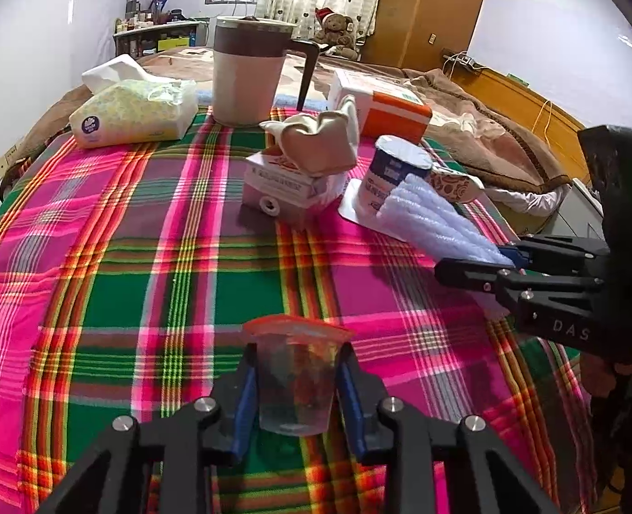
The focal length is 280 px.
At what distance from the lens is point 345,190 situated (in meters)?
0.230

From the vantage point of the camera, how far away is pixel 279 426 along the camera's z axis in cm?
9.6

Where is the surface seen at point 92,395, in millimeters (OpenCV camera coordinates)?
(-102, 61, 85)

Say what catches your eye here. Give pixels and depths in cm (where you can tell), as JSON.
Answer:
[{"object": "small clear plastic cup", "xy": [294, 384]}, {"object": "foam net", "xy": [432, 222]}, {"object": "tall jug", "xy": [248, 71], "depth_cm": 24.3}, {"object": "tissue pack", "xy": [134, 112], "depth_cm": 20.6}]

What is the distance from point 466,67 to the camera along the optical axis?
1401 mm

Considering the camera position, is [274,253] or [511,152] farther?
[511,152]

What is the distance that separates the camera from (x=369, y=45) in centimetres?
198.4

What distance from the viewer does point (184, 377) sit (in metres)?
0.107

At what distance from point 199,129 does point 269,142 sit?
8.5cm

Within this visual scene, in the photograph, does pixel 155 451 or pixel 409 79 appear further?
pixel 409 79

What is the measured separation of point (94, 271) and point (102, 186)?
9.6 cm

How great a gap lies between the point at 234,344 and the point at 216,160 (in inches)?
6.85

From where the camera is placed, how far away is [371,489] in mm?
88

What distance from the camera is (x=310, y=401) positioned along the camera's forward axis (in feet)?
0.320

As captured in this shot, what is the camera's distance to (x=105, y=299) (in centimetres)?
11.9

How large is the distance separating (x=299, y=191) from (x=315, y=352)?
0.101 metres

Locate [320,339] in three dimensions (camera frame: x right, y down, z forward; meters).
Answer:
(0.002, 0.030, 0.099)

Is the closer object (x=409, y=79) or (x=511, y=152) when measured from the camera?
(x=511, y=152)
